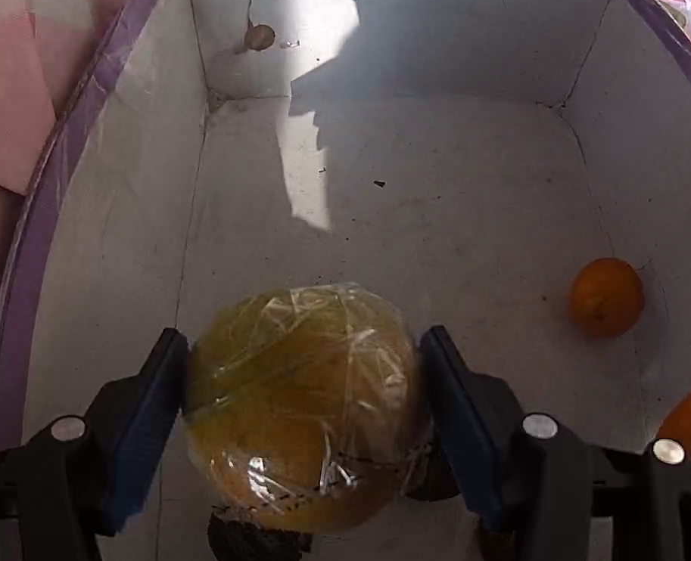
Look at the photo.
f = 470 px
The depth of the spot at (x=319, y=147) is 10.4 inches.
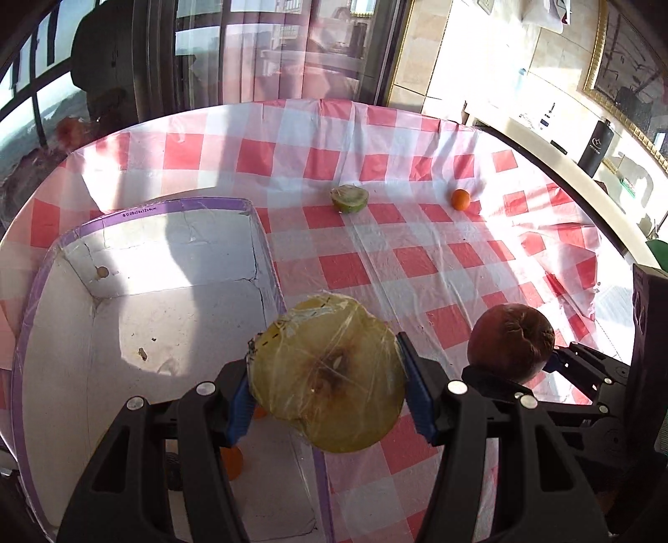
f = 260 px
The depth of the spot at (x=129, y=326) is 9.2 inches.
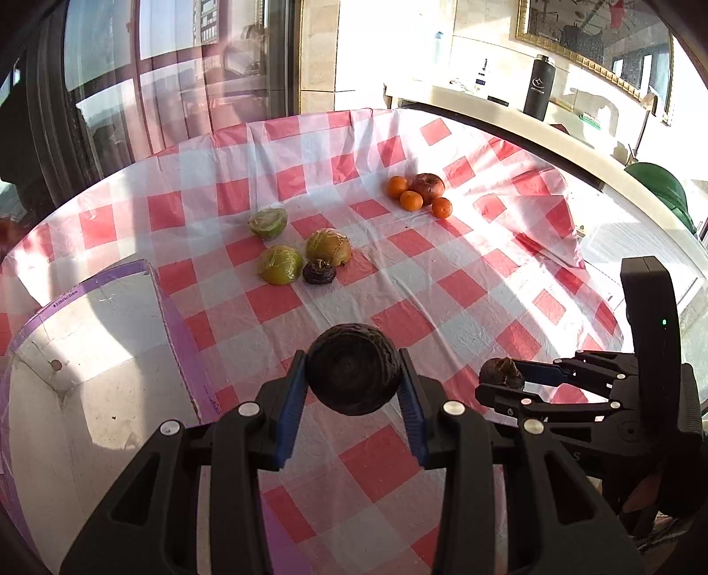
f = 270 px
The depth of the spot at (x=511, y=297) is 14.0 inches.
